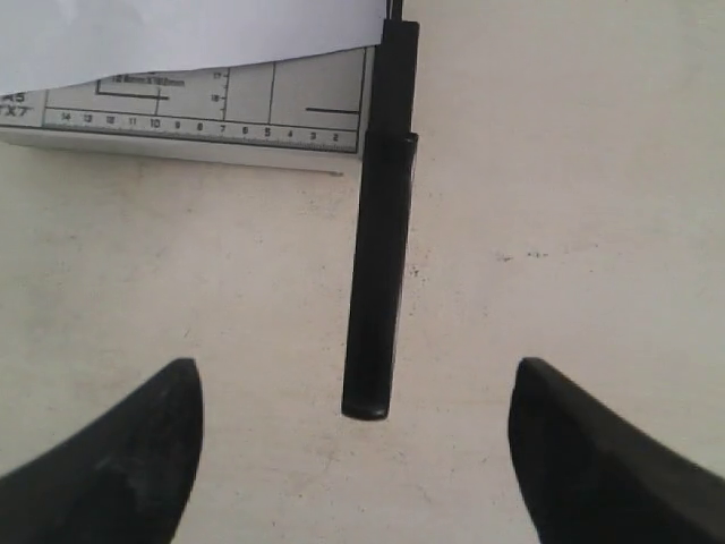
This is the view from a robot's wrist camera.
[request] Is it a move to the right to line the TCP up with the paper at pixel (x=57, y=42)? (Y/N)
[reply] N.
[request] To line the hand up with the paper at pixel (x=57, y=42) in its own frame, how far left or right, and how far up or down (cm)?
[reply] The gripper should go 13.5 centimetres left and 7.0 centimetres up.
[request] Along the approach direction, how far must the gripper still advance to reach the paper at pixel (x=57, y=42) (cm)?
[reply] It's 17.1 centimetres.
